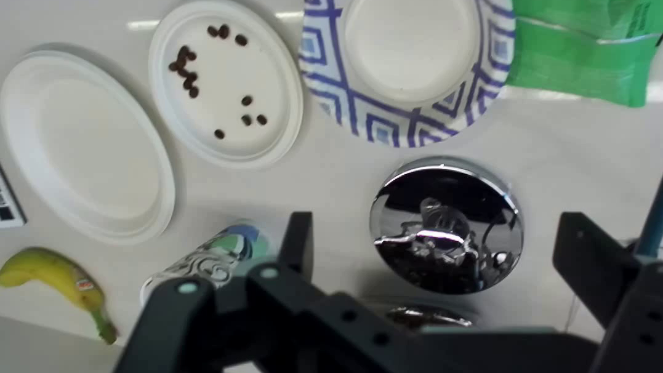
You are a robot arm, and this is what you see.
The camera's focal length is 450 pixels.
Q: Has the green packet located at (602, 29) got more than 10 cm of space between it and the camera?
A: Yes
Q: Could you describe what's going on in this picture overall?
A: A gripper with dark jaws is positioned over a pale tabletop, close to a shiny, mirror-like lid. Around it are white plates, one holding a scattering of small dark beans, along with a patterned dish and a green packet. A banana and a decorated cup lying on its side are towards the lower left.
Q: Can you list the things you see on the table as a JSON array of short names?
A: ["white oval plate", "white plate with small dark beans", "patterned plate or bowl", "green packet", "shiny metal lid", "patterned cup", "banana"]
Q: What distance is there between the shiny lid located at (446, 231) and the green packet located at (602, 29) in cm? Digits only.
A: 18
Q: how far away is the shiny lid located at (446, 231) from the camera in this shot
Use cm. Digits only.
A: 37
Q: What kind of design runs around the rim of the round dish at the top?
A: Blue and purple geometric diamonds
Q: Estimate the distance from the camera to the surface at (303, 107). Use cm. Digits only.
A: 39
